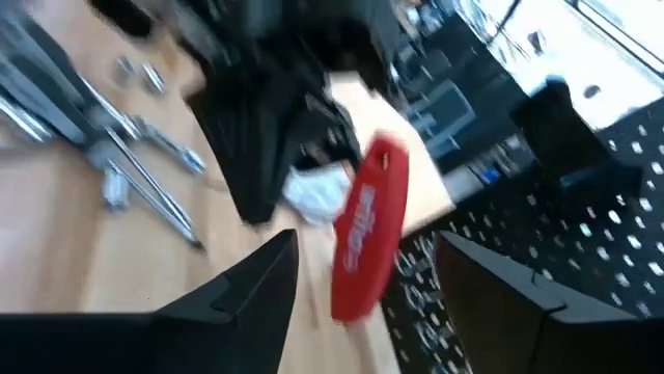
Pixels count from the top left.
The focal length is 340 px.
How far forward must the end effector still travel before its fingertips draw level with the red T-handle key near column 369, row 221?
About 0.022 metres.
